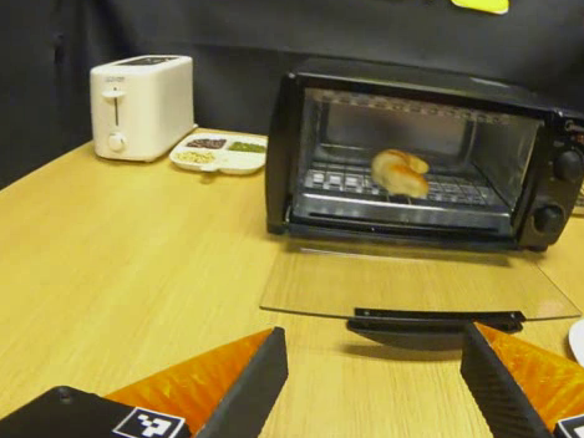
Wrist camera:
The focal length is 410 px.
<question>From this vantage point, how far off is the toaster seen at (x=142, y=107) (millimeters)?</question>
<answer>Roughly 523 mm.</answer>
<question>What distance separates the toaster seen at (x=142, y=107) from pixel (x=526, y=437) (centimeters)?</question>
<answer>About 57.6 cm, straight-line.</answer>
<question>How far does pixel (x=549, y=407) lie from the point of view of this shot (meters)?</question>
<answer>I'd say 0.079 m.</answer>
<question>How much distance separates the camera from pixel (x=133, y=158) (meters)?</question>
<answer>About 0.558 m from the camera.</answer>
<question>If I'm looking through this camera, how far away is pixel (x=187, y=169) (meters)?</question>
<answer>Roughly 0.562 m from the viewpoint.</answer>
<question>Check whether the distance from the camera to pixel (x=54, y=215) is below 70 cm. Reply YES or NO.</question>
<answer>YES</answer>
